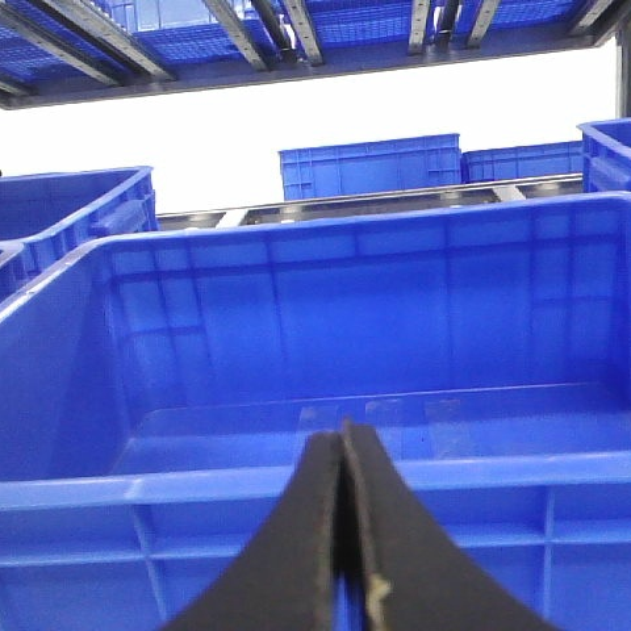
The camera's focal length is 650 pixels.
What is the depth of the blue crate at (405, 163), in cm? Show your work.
Real span: about 42.0 cm
Opposite edges: (283, 176), (459, 158)
Apparent span = sqrt((459 - 283)^2 + (176 - 158)^2) = 177 px
Distance from the camera = focal length * real span / apparent span = 650 * 42.0 / 177 = 154.2 cm
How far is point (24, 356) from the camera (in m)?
0.40
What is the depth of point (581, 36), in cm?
202.1
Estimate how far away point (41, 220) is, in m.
0.86
